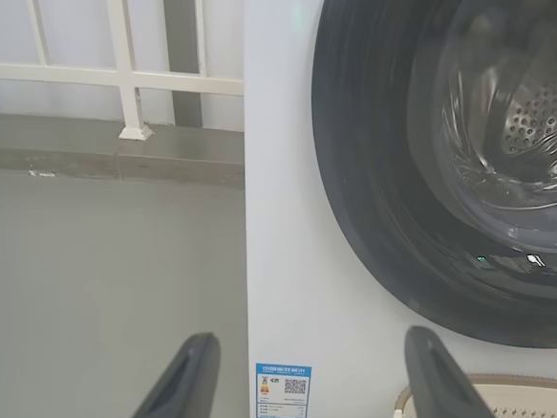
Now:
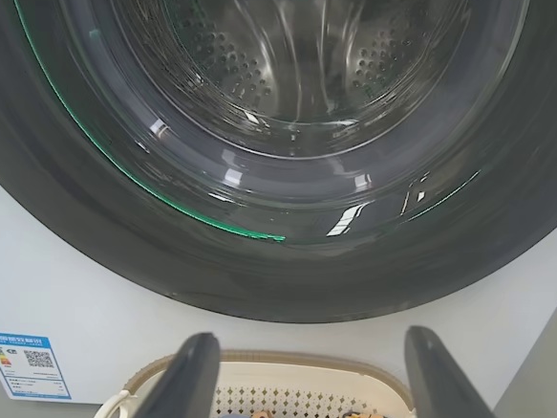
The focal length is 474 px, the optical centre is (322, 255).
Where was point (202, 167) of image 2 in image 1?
[487, 223]
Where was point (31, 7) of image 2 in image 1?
[412, 109]
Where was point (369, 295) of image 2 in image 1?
out of view
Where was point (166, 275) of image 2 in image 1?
[458, 311]
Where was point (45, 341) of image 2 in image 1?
[307, 371]
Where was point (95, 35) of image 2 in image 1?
[440, 127]
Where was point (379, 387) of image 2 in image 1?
out of view
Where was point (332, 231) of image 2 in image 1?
out of view
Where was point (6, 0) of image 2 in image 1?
[400, 106]
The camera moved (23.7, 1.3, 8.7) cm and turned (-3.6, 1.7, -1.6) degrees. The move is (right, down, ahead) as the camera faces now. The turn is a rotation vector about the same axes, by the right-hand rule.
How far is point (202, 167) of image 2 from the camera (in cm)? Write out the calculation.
In image 1: (487, 223)
Lens distortion: small
Without the rotation = (487, 223) rotated by (3.6, -1.7, 1.6) degrees = (474, 198)
Parallax in x = 474 − 202 = 272 px
Pixels from centre = 474 − 322 = 152 px
Depth = (focal length × move right − pixels from centre × move ahead) / parallax = (474 × 23.7 − 152 × 8.7) / 272 = (11233.8 − 1322.4) / 272 = 9911.4 / 272 = 36.4 cm
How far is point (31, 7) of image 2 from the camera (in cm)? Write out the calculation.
In image 1: (412, 109)
Lens distortion: too large to triangulate
Depth ≈ 27.7 cm
